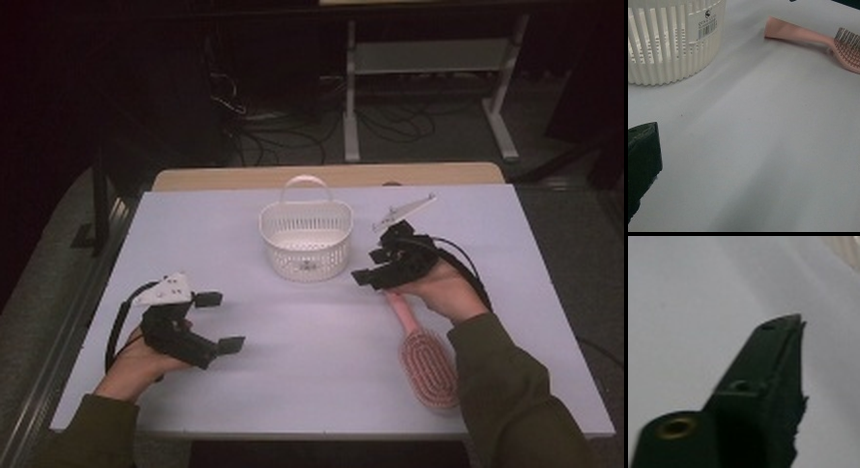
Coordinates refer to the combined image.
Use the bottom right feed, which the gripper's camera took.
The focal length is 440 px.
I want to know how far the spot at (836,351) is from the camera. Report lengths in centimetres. 19.4 cm.
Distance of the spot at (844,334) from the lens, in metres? 0.196 m.
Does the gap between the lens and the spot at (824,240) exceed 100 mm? Yes.
